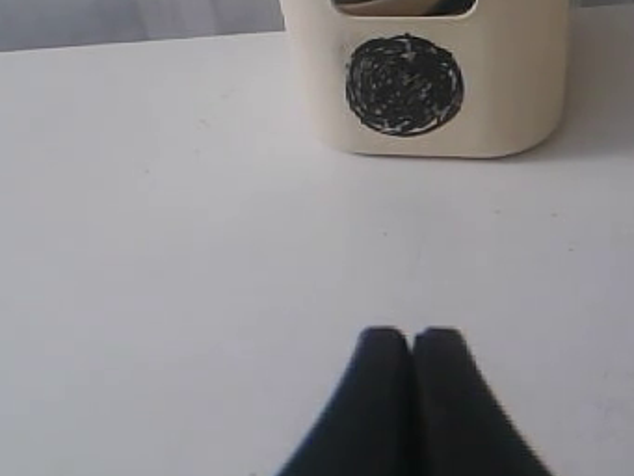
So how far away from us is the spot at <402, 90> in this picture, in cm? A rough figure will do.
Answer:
50 cm
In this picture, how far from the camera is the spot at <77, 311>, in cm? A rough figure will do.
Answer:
46 cm
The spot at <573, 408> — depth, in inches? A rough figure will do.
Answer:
14 in
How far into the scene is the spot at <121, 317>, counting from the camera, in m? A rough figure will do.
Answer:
0.45 m
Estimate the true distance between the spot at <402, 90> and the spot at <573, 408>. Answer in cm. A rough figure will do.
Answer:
21 cm
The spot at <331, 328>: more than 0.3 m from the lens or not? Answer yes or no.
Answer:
Yes
